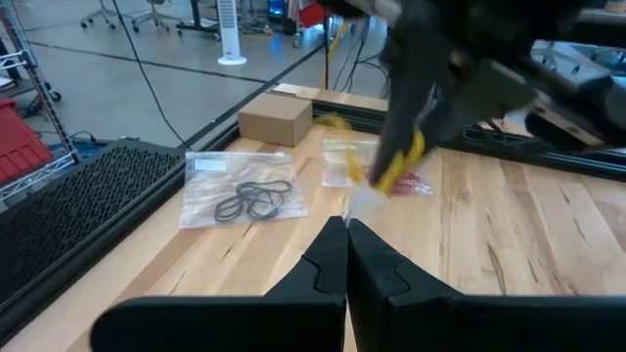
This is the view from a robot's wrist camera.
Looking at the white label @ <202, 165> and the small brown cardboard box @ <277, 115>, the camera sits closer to the white label.
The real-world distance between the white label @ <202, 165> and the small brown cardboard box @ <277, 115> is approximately 156 millimeters.
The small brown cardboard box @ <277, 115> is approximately 131 millimeters in width.
